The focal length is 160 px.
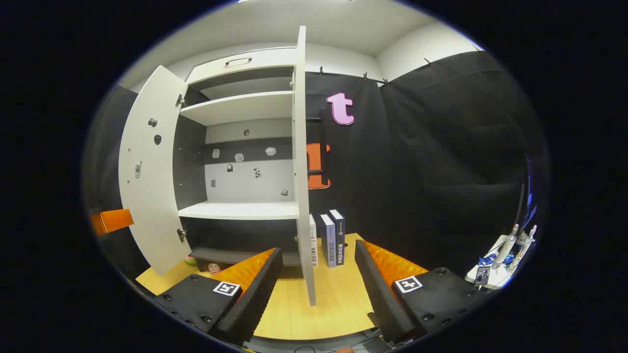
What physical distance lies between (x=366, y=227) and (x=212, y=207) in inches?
39.47

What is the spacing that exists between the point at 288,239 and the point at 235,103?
71.7 cm

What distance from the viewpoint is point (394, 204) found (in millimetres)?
1078

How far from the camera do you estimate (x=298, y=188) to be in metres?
0.229

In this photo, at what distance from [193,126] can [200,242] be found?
0.629 meters

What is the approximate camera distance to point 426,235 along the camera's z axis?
77.9cm

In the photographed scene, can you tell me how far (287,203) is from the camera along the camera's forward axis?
0.674 metres

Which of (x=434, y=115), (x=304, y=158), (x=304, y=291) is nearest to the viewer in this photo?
(x=304, y=158)

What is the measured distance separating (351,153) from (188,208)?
100.9 centimetres

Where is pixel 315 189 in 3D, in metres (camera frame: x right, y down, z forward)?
(0.003, 0.062, 0.982)

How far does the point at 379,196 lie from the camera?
1.075 meters

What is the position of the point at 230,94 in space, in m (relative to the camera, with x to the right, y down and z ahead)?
(-0.445, -0.514, 0.623)

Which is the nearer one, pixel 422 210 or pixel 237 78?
pixel 237 78

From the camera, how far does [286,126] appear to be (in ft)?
2.513

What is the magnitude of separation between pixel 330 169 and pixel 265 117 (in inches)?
21.63

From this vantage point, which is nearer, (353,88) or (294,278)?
(294,278)

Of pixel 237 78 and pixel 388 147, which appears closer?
pixel 237 78

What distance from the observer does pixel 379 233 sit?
3.568 feet

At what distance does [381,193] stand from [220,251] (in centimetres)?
108.1

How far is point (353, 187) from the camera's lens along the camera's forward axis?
1.047m

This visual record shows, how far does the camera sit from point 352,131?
1.043 meters

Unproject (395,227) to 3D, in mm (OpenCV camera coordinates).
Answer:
(627, 415, 1061)

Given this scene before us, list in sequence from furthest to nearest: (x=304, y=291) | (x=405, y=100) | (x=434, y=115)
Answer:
(x=405, y=100) > (x=434, y=115) > (x=304, y=291)
